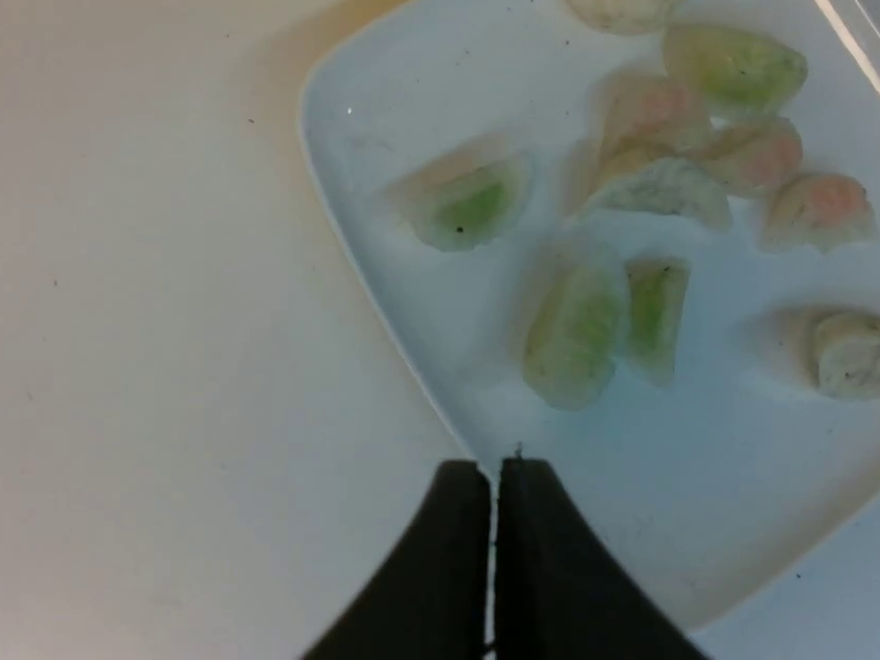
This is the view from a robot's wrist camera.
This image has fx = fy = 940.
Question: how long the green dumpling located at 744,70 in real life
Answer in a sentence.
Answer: It measures roughly 2.1 inches.

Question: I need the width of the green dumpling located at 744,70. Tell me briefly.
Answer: 1.2 inches wide.

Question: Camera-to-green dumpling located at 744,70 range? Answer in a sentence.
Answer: It's roughly 13.7 inches from the lens.

